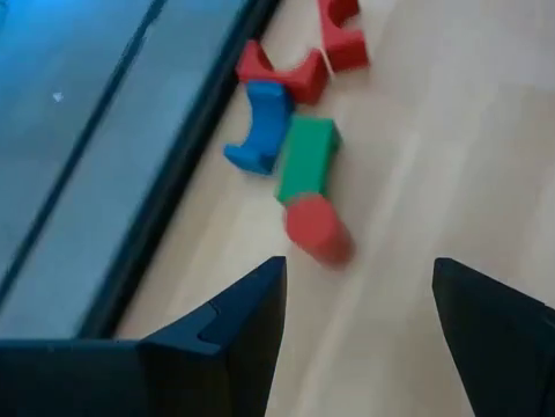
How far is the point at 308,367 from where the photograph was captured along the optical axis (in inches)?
9.07

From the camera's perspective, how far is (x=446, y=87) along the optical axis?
0.249 metres

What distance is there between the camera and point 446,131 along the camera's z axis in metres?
0.241

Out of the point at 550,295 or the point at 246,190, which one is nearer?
the point at 550,295

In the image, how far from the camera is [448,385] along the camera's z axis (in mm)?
199

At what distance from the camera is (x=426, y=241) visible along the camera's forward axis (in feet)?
0.741

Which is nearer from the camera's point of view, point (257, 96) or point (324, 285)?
point (324, 285)

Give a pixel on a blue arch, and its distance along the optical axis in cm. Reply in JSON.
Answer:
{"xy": [257, 132], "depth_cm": 27.9}

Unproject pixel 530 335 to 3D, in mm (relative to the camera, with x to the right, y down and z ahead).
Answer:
(43, 22, 59)

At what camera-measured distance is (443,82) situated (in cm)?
25.1

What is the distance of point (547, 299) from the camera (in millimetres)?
193

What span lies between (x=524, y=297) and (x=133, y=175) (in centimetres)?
33.9

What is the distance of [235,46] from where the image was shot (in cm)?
30.6

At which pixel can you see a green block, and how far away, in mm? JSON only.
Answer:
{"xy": [308, 156], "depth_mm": 237}

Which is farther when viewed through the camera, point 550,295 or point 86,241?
point 86,241

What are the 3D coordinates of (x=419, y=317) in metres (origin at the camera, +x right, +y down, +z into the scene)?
(0.085, 0.065, 0.215)

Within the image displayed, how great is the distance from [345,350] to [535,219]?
13.9 cm

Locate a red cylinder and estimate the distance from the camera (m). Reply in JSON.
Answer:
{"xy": [318, 227], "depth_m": 0.192}

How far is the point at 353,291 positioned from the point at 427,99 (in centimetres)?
14.2
